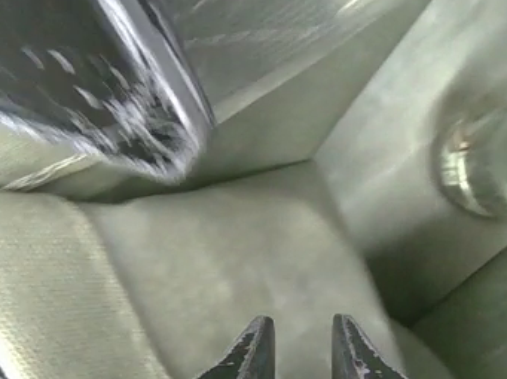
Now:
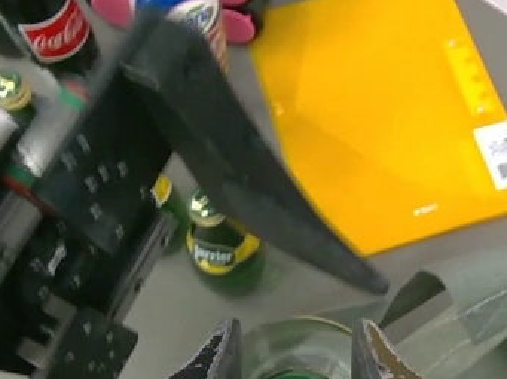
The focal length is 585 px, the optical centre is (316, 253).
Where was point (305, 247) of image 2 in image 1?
moved
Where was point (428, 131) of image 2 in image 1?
out of view
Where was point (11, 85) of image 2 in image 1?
out of view
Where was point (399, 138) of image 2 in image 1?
out of view
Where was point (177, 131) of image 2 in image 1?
moved
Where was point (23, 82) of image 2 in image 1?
out of view
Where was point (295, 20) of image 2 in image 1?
out of view
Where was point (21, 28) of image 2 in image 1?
out of view
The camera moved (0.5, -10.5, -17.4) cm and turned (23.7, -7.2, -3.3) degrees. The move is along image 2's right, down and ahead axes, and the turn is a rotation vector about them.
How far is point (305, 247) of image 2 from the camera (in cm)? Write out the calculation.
Same point in image 1: it moved, so can't triangulate
Depth by eye ≈ 21.1 cm
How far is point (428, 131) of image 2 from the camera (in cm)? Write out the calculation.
Same point in image 1: out of view, so can't triangulate
Depth by eye ≈ 62.3 cm
